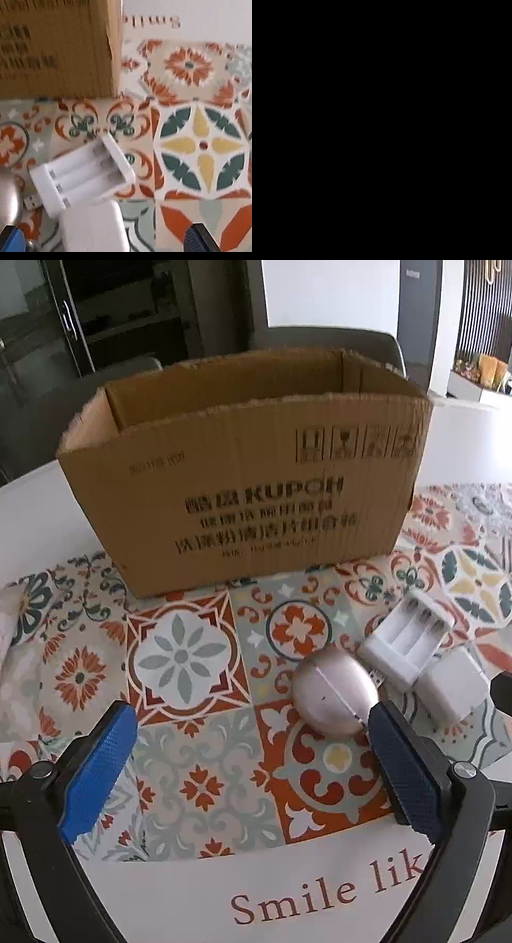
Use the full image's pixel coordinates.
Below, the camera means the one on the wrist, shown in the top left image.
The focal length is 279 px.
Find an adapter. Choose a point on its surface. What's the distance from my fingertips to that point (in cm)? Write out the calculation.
Where the fingertips would meet: at (105, 233), depth ≈ 12.9 cm
Adapter: at (94, 239), depth ≈ 18.1 cm
Ahead = object depth - fingertip depth = 18.1 - 12.9 = 5.2 cm
Right of the fingertips ≈ -0.7 cm
Down from the fingertips ≈ 1.9 cm
Distance = √(ahead² + right² + down²) = √(5.2² + (-0.7)² + 1.9²) = 5.6 cm
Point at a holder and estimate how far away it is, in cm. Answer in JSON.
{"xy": [83, 178], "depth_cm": 22.3}
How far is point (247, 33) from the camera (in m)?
0.303
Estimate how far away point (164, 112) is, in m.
0.255
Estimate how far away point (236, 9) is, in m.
0.330
